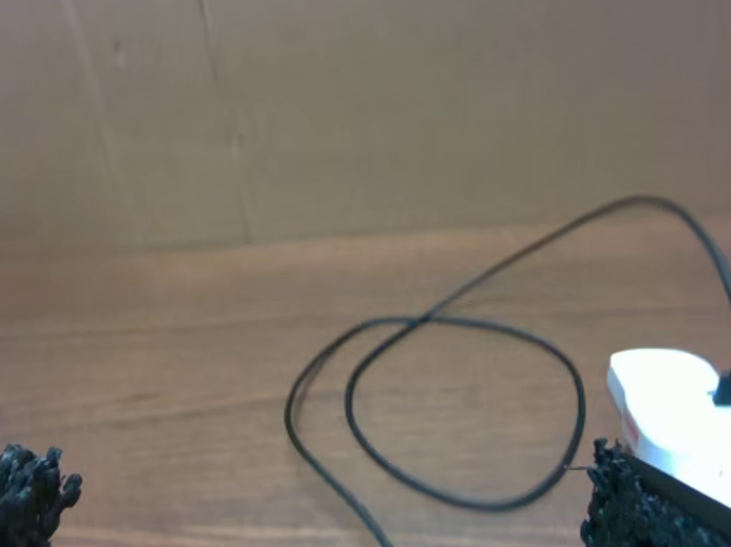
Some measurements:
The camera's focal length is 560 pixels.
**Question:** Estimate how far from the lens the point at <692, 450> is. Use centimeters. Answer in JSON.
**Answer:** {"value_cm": 30.4}

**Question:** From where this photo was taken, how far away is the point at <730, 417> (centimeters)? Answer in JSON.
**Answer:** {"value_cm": 30.5}

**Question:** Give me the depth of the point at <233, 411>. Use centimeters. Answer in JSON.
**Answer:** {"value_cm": 42.3}

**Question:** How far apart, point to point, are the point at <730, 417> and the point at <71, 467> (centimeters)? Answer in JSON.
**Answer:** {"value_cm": 41.9}

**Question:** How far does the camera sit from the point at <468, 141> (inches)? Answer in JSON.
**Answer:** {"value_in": 23.4}

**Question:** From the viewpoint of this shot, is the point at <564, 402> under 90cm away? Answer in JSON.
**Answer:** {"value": true}

